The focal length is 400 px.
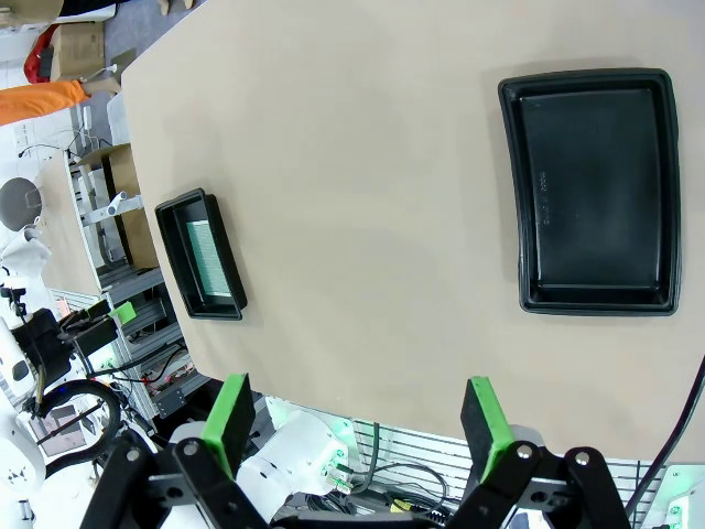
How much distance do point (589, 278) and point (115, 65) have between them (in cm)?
284.1

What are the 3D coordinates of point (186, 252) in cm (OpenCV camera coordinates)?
(-26.4, -3.5, 59.3)

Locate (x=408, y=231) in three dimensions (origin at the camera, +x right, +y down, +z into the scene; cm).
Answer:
(5.5, -4.2, 38.2)

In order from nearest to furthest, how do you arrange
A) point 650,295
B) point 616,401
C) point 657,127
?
point 657,127, point 650,295, point 616,401

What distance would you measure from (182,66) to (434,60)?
36.9 cm

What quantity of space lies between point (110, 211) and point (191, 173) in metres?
1.145

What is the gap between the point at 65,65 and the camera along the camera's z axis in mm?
1821

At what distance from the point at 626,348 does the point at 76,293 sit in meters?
1.939

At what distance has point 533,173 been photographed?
0.295 m

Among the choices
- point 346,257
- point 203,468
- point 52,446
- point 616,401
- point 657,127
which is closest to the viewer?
point 203,468

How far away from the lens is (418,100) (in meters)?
0.329

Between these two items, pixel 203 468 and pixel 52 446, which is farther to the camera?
pixel 52 446

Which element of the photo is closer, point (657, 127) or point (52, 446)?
point (657, 127)

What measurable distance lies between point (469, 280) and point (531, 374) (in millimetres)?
116

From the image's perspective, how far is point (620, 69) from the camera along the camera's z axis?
0.687 ft

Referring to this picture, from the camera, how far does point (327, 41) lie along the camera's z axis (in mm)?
351

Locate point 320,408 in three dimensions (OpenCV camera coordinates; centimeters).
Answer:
(-4.7, 19.5, 55.3)

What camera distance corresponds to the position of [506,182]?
315mm

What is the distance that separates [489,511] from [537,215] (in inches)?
11.17

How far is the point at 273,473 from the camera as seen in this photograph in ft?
2.163

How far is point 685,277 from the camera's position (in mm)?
248

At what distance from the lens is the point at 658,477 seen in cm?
42.0

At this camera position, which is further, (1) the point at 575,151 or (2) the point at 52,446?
(2) the point at 52,446
